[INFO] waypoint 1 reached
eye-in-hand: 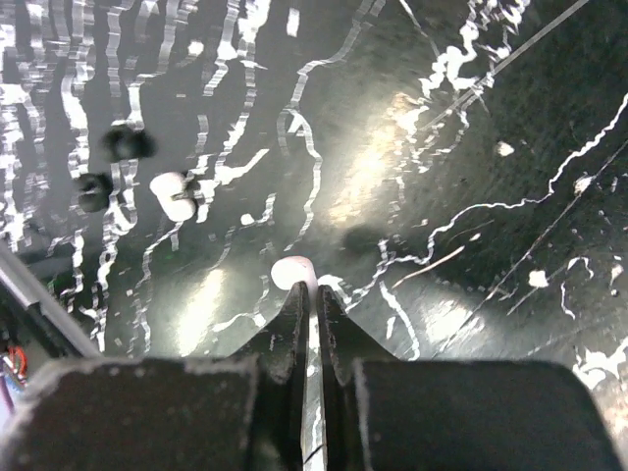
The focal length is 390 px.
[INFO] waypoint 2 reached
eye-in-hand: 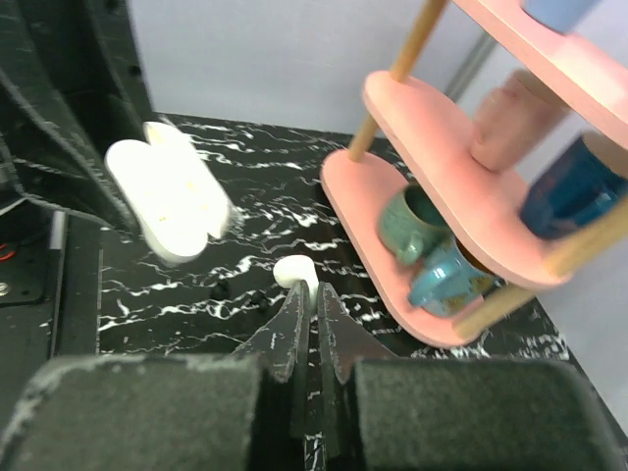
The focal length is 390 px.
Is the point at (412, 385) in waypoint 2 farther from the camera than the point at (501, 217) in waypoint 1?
No

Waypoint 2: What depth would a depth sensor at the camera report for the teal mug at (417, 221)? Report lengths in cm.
53.1

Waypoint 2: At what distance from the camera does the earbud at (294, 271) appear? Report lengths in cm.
15.0

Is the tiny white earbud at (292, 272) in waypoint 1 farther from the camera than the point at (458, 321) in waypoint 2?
No

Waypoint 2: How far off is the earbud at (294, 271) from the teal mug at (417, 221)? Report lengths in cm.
41.0

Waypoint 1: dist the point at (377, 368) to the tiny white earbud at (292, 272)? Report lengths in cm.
11.5

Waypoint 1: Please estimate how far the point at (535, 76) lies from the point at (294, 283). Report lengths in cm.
10.9

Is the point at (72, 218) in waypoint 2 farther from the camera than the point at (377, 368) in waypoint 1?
Yes

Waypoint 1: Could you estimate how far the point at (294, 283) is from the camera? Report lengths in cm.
14.6

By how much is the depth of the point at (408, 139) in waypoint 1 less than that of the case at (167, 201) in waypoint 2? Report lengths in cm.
3.3

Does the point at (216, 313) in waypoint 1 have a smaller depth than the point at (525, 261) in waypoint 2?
Yes

